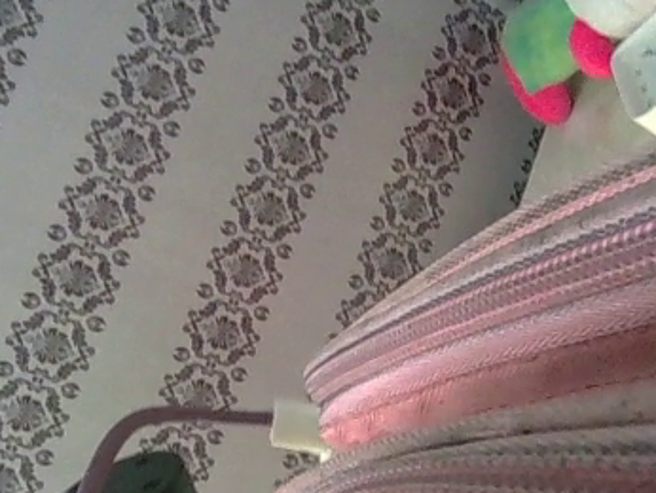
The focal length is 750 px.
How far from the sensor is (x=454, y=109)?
0.754 m

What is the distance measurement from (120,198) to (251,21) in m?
0.196

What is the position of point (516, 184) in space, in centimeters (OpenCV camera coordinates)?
(19.0, -6.1, 77.8)

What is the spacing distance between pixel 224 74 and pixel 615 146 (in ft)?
1.081

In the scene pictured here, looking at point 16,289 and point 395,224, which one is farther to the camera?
point 395,224

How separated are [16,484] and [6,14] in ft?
1.246

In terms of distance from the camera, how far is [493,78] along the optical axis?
771 millimetres

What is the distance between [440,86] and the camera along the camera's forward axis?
29.48 inches

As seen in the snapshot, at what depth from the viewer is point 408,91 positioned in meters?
0.735

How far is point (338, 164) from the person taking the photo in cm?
70.5

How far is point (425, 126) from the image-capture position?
29.18 inches

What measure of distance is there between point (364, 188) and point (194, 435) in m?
0.277

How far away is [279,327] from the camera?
677 mm

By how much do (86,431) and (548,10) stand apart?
0.525m

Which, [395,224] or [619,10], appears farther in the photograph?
[395,224]

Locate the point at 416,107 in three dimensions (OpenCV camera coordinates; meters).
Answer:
(0.084, -0.132, 0.738)

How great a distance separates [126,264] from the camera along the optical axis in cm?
62.6

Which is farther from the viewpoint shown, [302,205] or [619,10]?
[302,205]

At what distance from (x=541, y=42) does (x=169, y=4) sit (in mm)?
316

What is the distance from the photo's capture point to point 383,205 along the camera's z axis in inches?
28.42

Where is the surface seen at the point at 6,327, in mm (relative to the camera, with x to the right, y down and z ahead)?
(-261, 65, 587)
